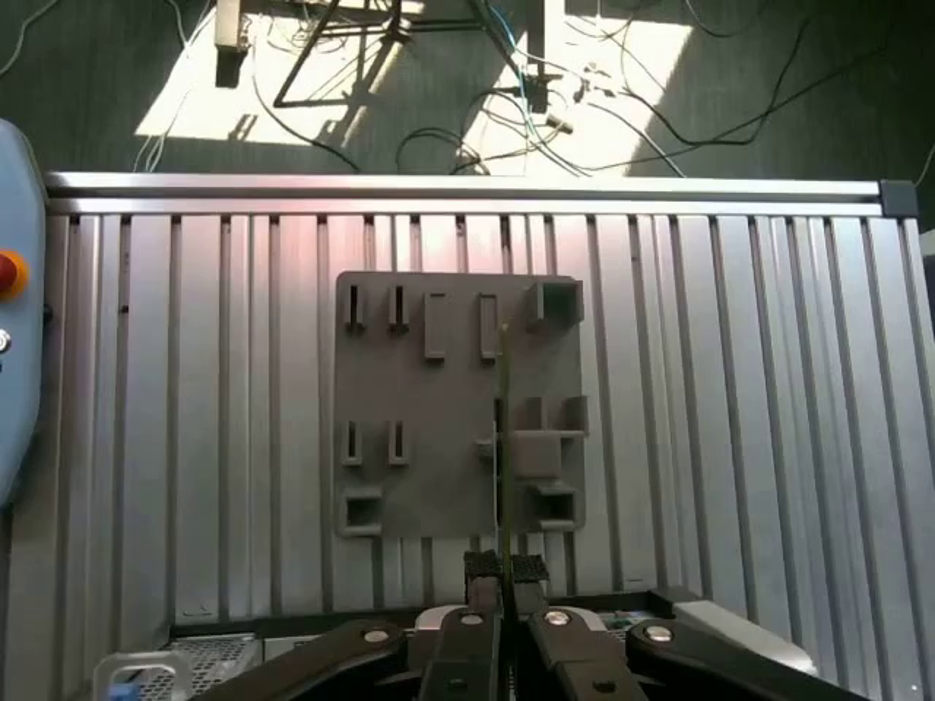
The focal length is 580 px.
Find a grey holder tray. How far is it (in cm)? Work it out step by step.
Position in the image: (417, 332)
Edges: (459, 535), (463, 275)
Size in the image = √((463 − 459)² + (535 − 275)²) = 260 px
True size ≈ 21.5 cm
Distance = focal length × true size ÷ size in the image = 580 × 21.5 ÷ 260 = 48.0 cm
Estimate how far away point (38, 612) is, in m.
0.43
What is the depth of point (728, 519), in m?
0.50
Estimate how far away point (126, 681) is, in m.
0.30
